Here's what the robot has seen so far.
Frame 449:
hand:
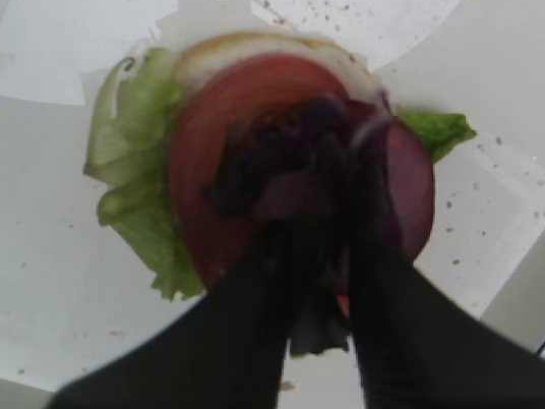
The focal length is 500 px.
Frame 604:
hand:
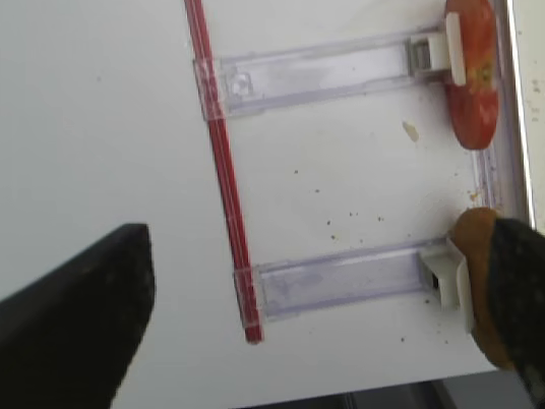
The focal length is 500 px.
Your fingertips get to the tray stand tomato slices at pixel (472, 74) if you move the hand 8.3 cm right, 0.6 cm up and 15.7 cm forward.
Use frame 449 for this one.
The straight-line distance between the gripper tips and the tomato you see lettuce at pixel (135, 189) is 5.6 cm.
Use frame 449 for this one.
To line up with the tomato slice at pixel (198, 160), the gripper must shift left.
